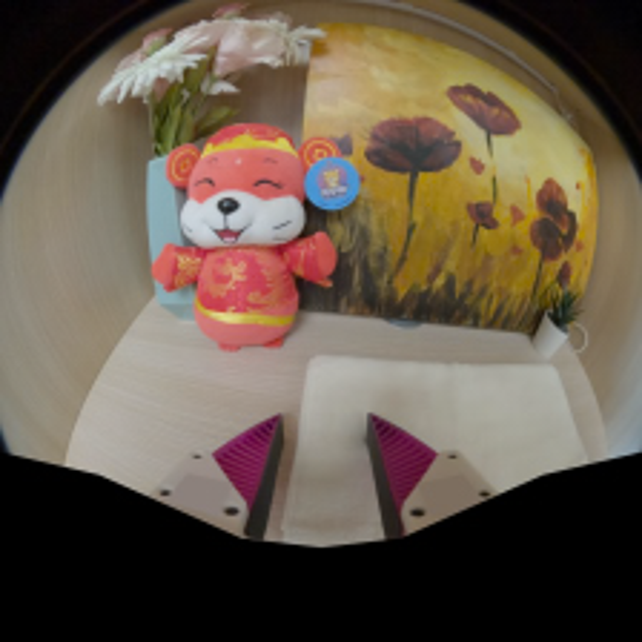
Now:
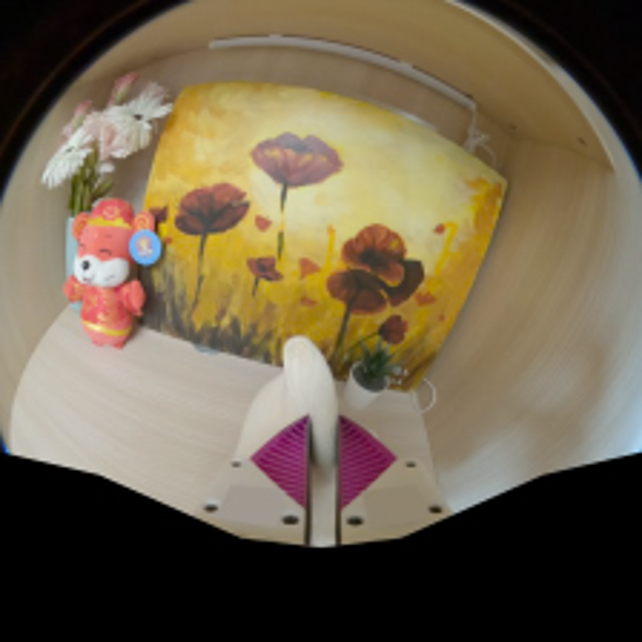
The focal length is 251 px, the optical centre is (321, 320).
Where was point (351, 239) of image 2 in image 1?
[540, 189]
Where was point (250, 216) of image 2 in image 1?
[464, 156]
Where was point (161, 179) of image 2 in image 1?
[330, 104]
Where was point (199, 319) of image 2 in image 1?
[404, 283]
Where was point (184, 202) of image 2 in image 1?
[377, 132]
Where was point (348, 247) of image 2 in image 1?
[539, 197]
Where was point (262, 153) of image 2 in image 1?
[457, 96]
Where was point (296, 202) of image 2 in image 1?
[500, 149]
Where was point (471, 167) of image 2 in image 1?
[578, 138]
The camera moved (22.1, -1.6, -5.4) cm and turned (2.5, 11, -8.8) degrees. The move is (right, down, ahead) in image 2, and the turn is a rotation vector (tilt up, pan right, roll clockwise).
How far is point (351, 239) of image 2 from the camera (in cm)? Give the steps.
In image 1: (540, 189)
Lens distortion: too large to triangulate
Depth by eye ≈ 29.3 cm
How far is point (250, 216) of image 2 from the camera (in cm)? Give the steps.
In image 1: (464, 156)
Lens distortion: too large to triangulate
Depth by eye ≈ 27.7 cm
